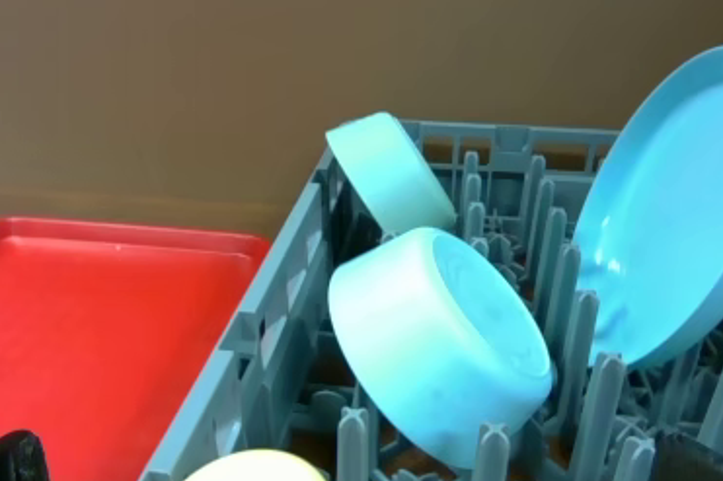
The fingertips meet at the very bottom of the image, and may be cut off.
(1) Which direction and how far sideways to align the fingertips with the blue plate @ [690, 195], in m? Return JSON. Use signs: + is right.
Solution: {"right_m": 0.193}
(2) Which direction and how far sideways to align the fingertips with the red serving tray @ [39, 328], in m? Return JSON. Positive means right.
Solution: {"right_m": -0.220}
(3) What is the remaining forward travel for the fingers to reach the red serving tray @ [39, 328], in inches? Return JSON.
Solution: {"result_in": 11.9}
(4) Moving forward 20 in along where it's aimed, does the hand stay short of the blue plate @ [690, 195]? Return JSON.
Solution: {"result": false}
